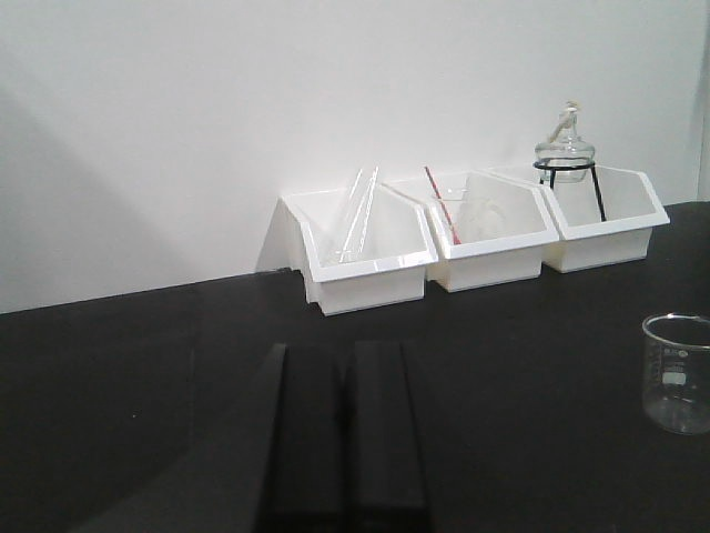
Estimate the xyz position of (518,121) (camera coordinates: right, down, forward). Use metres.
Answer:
(0.280, -0.190, 0.870)

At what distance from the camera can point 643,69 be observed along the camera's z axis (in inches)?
35.44

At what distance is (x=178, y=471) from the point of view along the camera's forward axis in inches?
2.97

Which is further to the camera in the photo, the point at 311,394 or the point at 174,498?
the point at 311,394

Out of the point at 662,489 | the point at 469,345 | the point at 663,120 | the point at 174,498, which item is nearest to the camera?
the point at 174,498

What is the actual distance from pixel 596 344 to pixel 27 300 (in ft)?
2.336

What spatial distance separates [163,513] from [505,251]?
636mm

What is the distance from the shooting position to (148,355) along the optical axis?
59.3 cm

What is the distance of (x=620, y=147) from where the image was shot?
3.039 ft

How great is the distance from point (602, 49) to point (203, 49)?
24.27 inches

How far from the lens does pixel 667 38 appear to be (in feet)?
2.941

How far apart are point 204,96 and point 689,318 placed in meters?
0.612

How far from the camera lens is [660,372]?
1.307ft

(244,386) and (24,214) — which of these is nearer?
(244,386)

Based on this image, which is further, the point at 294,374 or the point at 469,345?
the point at 469,345

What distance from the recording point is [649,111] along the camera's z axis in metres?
0.922

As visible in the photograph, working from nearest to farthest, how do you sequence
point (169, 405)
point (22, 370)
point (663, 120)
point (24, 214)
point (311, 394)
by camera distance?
point (311, 394)
point (169, 405)
point (22, 370)
point (24, 214)
point (663, 120)

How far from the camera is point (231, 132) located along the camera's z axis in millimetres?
765

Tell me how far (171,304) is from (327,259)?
0.220m

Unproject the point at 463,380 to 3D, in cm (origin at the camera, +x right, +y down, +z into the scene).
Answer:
(10.8, 12.4, 49.0)

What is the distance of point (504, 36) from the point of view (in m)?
0.827

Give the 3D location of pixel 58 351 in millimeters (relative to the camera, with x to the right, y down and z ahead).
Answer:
(-321, 124, 623)

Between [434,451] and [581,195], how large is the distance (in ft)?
2.658
